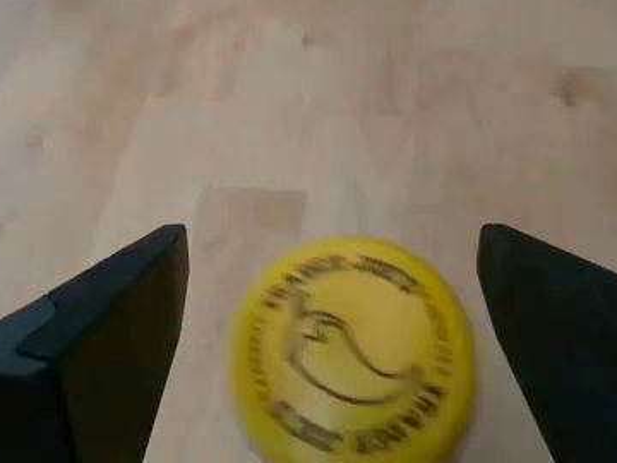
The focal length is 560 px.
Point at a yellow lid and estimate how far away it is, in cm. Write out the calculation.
Location: (352, 336)
Edge pixels: (232, 350), (472, 350)
Size in pixels = 472 - 232 = 240 px
Physical size ≈ 4.5 cm
Distance = focal length · physical size / size in pixels = 560 · 4.5 / 240 = 10.5 cm
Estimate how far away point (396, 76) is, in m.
0.28
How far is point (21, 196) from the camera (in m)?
0.27
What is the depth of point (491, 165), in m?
0.24
